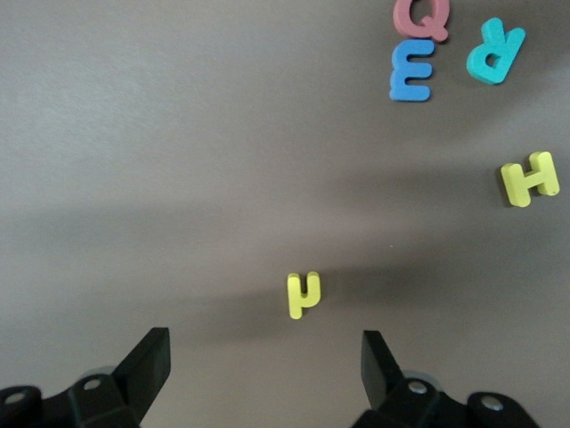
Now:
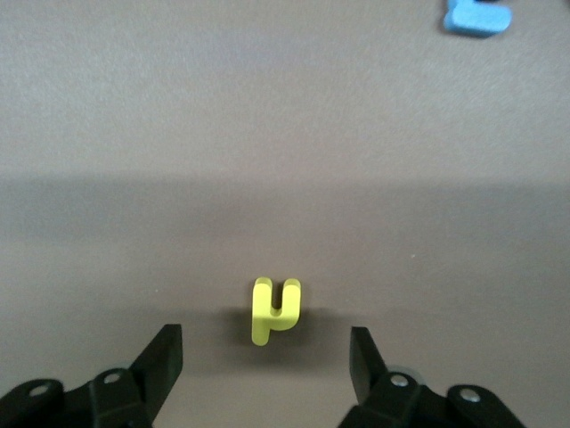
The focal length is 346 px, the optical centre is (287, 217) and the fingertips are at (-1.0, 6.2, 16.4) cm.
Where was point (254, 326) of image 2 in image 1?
[290, 306]
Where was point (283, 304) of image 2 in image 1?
[309, 289]
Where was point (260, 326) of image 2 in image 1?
[294, 306]
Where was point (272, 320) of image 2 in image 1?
[302, 301]
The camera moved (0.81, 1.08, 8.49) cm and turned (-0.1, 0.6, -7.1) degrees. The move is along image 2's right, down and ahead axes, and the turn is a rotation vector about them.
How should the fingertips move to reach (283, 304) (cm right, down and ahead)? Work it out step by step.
Match in image 1: (309, 289)
Lens distortion: small
Corrected for the turn = (309, 289) rotated by (0.1, -0.6, 7.1) degrees = (296, 290)
Disparity in y = 290 - 304 = -14 px
Pixels from centre = 290 - 217 = 73 px
Depth = (focal length * move down - pixels from centre * move ahead) / disparity = (346 * 1.08 - 73 * 8.49) / (-14) = (373.68 - 619.77) / (-14) = -246.09 / (-14) = 17.6 cm
Right of the camera = (x - centre x) * depth / focal length = (283 - 287) * 17.6 / 346 = -0.2 cm
Down from the camera = (y - centre y) * depth / focal length = (304 - 217) * 17.6 / 346 = 4.4 cm
From the fingertips = (right, down, depth) - fingertips = (-0.2, 4.4, 17.6) - (-1.0, 6.2, 16.4) = (0.8, -1.8, 1.2) cm
Between the fingers? maybe
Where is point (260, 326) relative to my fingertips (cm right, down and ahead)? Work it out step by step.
Match in image 1: (294, 306)
Lens distortion: small
Corrected for the turn = (294, 306) rotated by (0.1, -0.6, 7.1) degrees = (279, 305)
Disparity in y = 305 - 326 = -21 px
Pixels from centre = 305 - 217 = 88 px
Depth = (focal length * move down - pixels from centre * move ahead) / disparity = (346 * 1.08 - 88 * 8.49) / (-21) = (373.68 - 747.12) / (-21) = -373.44 / (-21) = 17.8 cm
Right of the camera = (x - centre x) * depth / focal length = (260 - 287) * 17.8 / 346 = -1.4 cm
Down from the camera = (y - centre y) * depth / focal length = (326 - 217) * 17.8 / 346 = 5.6 cm
From the fingertips = (right, down, depth) - fingertips = (-1.4, 5.6, 17.8) - (-1.0, 6.2, 16.4) = (-0.4, -0.6, 1.4) cm
Between the fingers? maybe
